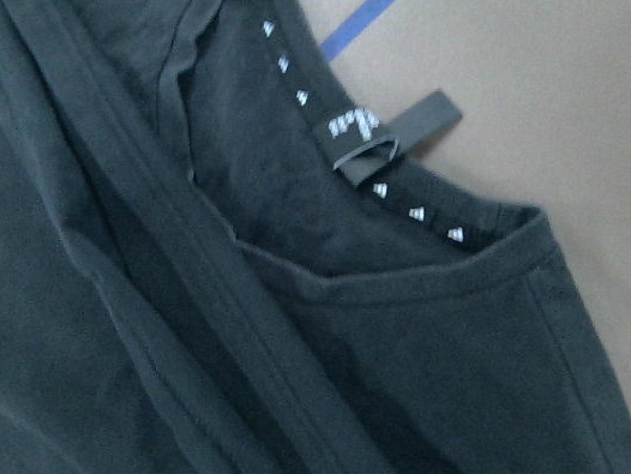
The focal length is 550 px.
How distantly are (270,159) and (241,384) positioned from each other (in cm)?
10.6

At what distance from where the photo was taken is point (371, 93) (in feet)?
0.837

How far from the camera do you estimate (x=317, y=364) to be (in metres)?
0.247

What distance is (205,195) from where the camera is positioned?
0.268m

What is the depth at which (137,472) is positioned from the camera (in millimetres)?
262

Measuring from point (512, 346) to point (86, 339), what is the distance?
0.204 metres

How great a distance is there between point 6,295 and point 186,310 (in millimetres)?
110

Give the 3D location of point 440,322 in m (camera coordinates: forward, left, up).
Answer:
(0.235, -0.053, -0.036)

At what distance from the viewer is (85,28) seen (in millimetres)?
292

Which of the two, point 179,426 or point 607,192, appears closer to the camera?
point 607,192

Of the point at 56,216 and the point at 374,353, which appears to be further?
the point at 56,216

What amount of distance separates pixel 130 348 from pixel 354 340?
0.112 meters

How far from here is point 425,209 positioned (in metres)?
0.243

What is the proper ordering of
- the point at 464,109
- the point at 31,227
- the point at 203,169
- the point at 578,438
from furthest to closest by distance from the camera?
the point at 31,227, the point at 203,169, the point at 464,109, the point at 578,438

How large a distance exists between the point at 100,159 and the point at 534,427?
236 millimetres

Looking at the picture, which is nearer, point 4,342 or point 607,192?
point 607,192

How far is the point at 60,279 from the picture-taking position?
28.7 cm

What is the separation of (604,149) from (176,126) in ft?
0.631

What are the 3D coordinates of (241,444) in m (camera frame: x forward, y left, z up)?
(0.252, 0.034, -0.096)

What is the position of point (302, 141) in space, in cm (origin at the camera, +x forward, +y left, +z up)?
(25.8, 0.6, 4.4)

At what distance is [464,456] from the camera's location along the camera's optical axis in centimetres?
23.0

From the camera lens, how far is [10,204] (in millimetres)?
301

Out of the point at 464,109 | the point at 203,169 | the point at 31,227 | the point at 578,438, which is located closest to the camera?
the point at 578,438
